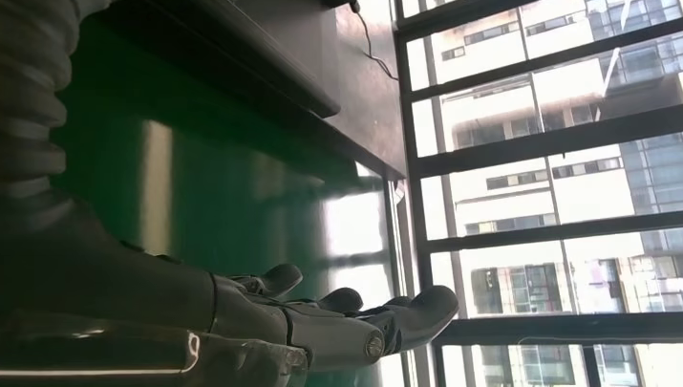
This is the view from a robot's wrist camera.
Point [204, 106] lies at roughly 39.3 cm from the camera.
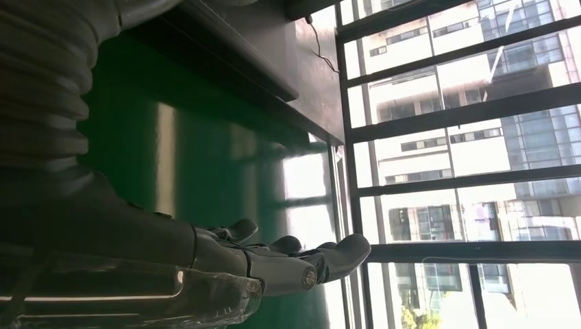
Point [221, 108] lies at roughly 42.6 cm from the camera.
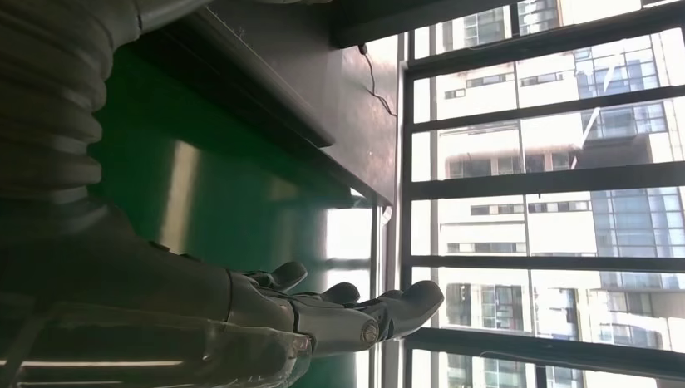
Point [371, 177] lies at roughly 66.3 cm from the camera.
